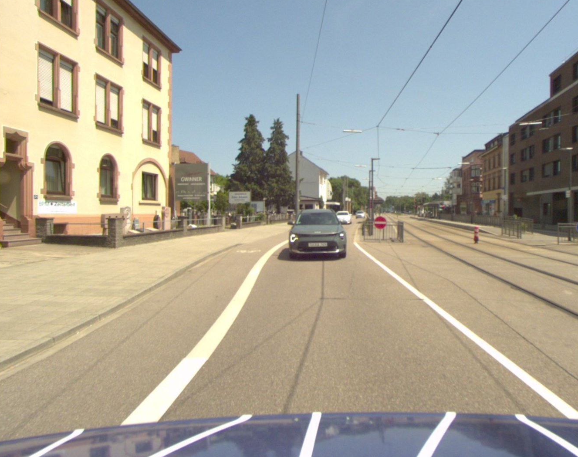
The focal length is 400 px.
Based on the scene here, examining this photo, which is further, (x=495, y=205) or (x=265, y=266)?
(x=495, y=205)

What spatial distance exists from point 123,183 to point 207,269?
10496 millimetres

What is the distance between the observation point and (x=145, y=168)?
21950mm

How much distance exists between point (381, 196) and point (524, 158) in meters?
23.1

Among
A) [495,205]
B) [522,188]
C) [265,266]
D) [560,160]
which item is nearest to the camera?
[265,266]

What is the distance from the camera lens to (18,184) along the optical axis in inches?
565

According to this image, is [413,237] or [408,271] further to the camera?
[413,237]

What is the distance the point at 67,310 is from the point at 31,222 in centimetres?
954

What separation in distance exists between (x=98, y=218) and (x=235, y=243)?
6.03 m

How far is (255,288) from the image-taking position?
28.4 feet

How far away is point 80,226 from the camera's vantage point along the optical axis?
16.8m

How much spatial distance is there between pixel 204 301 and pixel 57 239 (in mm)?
9554

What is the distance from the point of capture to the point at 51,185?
53.2 feet

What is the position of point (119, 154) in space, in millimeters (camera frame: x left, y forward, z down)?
(7956, 19450, -3545)

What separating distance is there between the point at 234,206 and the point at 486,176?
5531cm

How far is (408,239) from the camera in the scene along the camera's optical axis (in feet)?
68.5

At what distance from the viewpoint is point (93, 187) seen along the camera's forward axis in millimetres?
17676

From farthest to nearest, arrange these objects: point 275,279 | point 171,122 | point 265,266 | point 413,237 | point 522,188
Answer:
point 522,188 > point 171,122 > point 413,237 > point 265,266 > point 275,279

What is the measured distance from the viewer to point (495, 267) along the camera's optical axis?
11.2 metres

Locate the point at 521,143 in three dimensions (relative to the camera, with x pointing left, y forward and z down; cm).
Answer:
(-3272, 5275, -1186)

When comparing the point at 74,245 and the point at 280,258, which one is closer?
the point at 280,258

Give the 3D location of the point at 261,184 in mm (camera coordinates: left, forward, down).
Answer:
(3926, 62173, -6934)

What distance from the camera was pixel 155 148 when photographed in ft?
74.7
